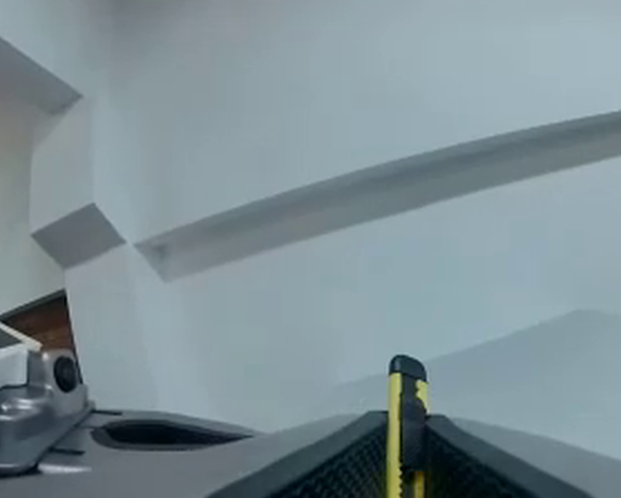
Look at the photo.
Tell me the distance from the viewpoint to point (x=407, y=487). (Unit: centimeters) approx. 9.3 centimeters
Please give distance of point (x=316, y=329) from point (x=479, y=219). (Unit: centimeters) approx. 76.9 centimeters
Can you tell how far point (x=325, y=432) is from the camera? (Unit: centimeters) approx. 9.2 centimeters
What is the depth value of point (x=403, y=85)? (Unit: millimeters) approx. 1183 millimeters
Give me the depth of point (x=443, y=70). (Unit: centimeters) approx. 114.9 centimeters
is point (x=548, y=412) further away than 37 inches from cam no
